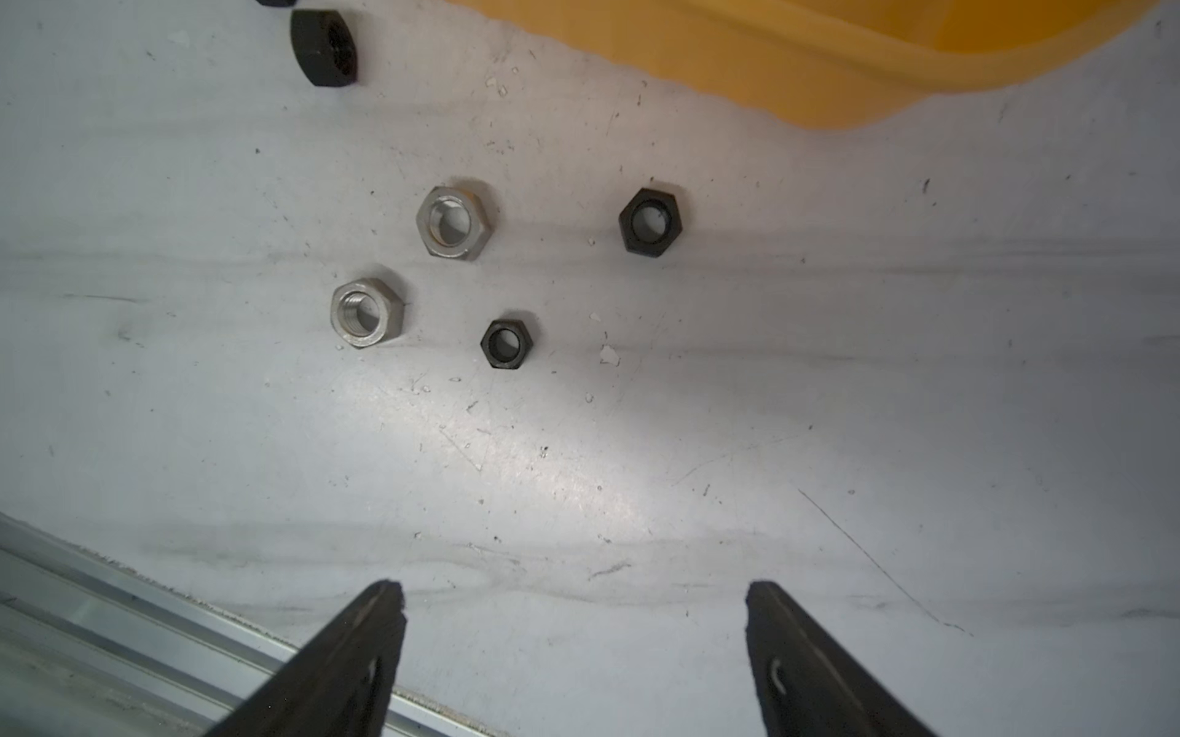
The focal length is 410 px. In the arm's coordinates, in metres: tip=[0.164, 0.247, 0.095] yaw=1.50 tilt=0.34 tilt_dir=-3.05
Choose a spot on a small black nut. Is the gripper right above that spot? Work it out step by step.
Small black nut: pixel (506, 344)
Going straight down, the gripper lands at: (589, 470)
Error right in the picture ≈ -0.035 m
Error up in the picture ≈ 0.050 m
Picture right, in the arm's axes = (cos(yaw), sin(yaw)) = (cos(1.50), sin(1.50)) = (0.071, 0.997)
Picture up, in the arm's axes = (-sin(yaw), cos(yaw)) = (-0.997, 0.071)
Move = error right × picture right + error up × picture up = -0.035 × (0.071, 0.997) + 0.050 × (-0.997, 0.071) = (-0.052, -0.031) m
Target = tip + move = (0.164, 0.247) + (-0.052, -0.031) = (0.112, 0.216) m
Distance to move = √((-0.052)² + (-0.031)²) = 0.061 m
Lined up (within 0.02 m)? 0.061 ≥ 0.02, so no
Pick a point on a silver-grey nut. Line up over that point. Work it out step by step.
Silver-grey nut: pixel (452, 218)
Going straight down, the gripper lands at: (589, 470)
Error right in the picture ≈ -0.053 m
Error up in the picture ≈ 0.095 m
Picture right, in the arm's axes = (cos(yaw), sin(yaw)) = (cos(1.50), sin(1.50)) = (0.071, 0.997)
Picture up, in the arm's axes = (-sin(yaw), cos(yaw)) = (-0.997, 0.071)
Move = error right × picture right + error up × picture up = -0.053 × (0.071, 0.997) + 0.095 × (-0.997, 0.071) = (-0.098, -0.046) m
Target = tip + move = (0.164, 0.247) + (-0.098, -0.046) = (0.066, 0.201) m
Distance to move = √((-0.098)² + (-0.046)²) = 0.108 m
Lined up before the move (within 0.02 m)? 0.108 ≥ 0.02, so no
